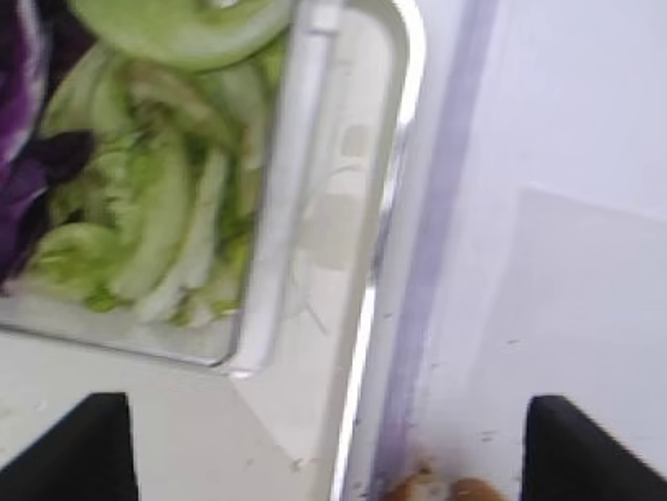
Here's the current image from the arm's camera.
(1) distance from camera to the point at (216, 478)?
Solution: 32.9 cm
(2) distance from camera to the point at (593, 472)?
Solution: 9.3 cm
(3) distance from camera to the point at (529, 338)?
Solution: 31.1 cm
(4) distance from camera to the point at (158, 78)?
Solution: 28.2 cm
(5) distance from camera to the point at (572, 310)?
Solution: 30.8 cm
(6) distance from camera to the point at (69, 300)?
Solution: 29.9 cm
